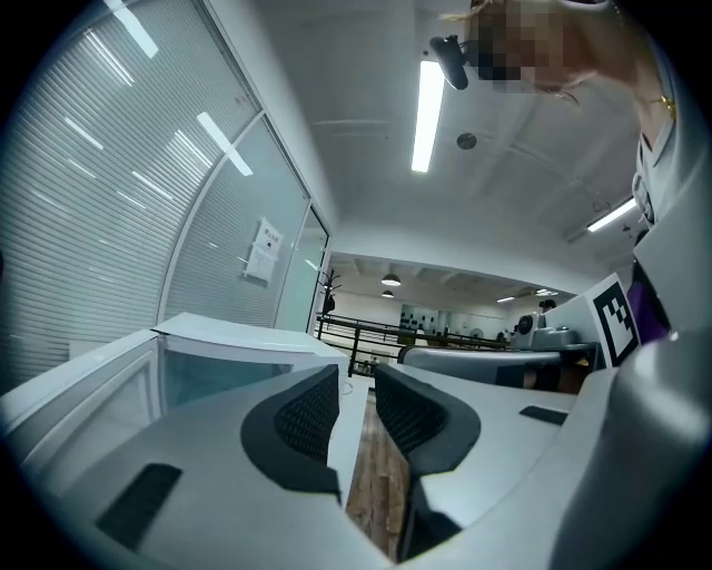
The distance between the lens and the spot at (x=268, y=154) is 104 centimeters.
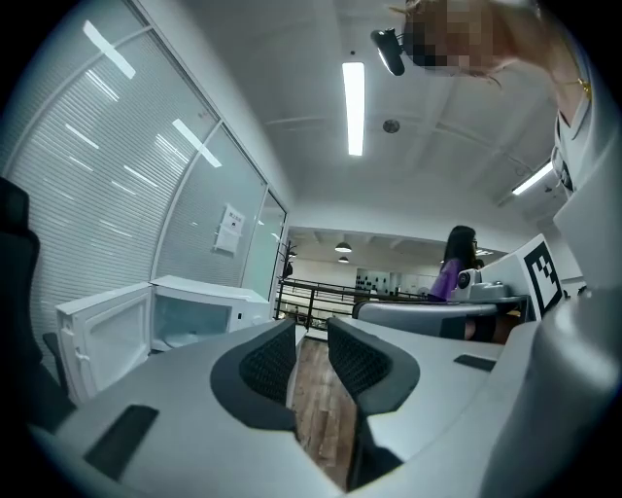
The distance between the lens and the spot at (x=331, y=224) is 268 centimeters.
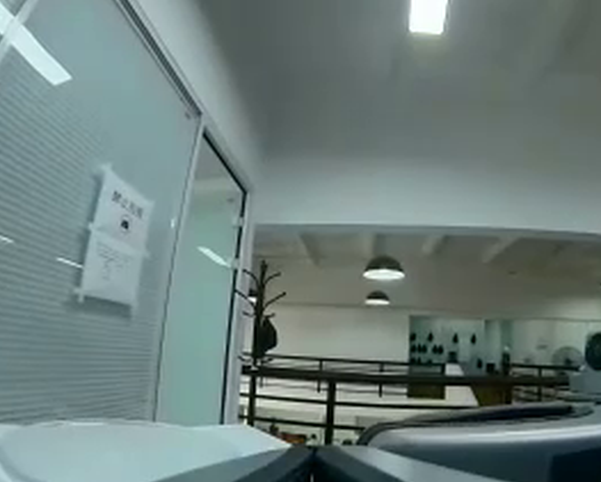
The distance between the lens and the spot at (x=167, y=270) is 153 centimeters.
